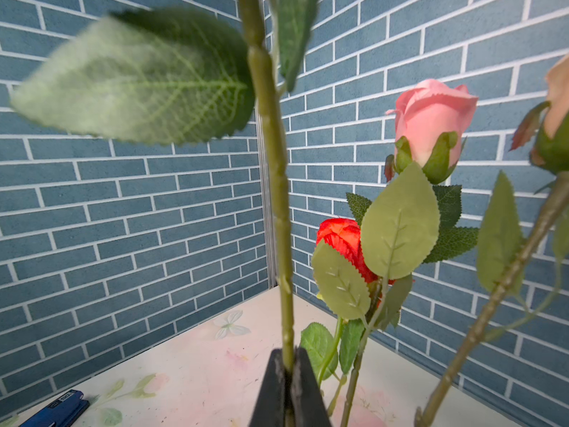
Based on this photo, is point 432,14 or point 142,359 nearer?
point 432,14

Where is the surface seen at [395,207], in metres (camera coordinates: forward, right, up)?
(0.156, 0.072, 0.003)

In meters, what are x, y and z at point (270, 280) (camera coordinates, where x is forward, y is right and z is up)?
(0.851, -0.049, -0.229)

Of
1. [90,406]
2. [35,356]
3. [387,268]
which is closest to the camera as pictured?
[387,268]

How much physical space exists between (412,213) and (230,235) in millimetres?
642

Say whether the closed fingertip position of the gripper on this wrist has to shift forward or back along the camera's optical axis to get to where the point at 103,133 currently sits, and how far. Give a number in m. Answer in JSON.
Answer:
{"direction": "back", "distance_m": 0.034}

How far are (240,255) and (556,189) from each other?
0.735 meters

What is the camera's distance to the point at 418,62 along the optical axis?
0.422 meters

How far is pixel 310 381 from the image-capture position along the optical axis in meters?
0.072

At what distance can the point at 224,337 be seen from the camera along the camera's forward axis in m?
0.591

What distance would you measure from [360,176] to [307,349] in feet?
1.401

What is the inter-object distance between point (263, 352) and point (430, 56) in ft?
2.064

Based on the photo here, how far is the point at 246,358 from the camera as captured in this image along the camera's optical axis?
52.5cm

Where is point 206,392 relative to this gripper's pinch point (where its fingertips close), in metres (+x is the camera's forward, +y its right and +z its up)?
(0.357, -0.150, -0.269)

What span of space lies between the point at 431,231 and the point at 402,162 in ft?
0.159

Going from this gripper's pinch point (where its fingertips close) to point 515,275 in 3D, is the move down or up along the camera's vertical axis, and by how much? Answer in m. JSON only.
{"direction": "up", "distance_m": 0.029}

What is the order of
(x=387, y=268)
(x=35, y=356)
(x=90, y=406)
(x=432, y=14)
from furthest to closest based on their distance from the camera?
(x=35, y=356) > (x=90, y=406) > (x=432, y=14) > (x=387, y=268)

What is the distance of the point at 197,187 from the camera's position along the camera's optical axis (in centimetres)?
65.6

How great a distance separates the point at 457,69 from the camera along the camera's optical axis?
1.255ft

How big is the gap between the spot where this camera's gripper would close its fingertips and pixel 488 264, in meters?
0.099

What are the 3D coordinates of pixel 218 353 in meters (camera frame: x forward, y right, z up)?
(0.541, -0.152, -0.304)

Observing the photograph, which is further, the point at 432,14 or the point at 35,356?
the point at 35,356

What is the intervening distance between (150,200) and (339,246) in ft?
1.791

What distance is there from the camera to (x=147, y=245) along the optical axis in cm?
59.0

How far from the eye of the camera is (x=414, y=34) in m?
0.420

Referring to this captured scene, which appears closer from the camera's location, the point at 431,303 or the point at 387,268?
the point at 387,268

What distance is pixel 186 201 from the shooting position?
2.103 ft
